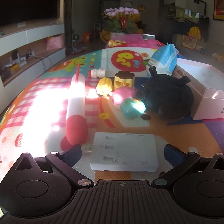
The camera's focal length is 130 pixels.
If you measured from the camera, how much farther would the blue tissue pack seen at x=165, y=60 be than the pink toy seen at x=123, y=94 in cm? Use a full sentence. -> Along the optical axis, the blue tissue pack seen at x=165, y=60 lies beyond the pink toy seen at x=123, y=94 by 3.2 centimetres.
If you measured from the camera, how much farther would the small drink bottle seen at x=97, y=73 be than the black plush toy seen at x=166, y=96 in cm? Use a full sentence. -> Along the optical axis, the small drink bottle seen at x=97, y=73 lies beyond the black plush toy seen at x=166, y=96 by 14.7 centimetres.
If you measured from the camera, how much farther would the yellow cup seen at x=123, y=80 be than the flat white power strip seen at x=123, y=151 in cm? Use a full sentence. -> Along the optical axis, the yellow cup seen at x=123, y=80 lies beyond the flat white power strip seen at x=123, y=151 by 11.6 centimetres.
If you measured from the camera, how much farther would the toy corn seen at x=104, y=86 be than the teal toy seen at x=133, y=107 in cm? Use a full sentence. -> Along the optical axis, the toy corn seen at x=104, y=86 lies beyond the teal toy seen at x=133, y=107 by 5.0 centimetres.
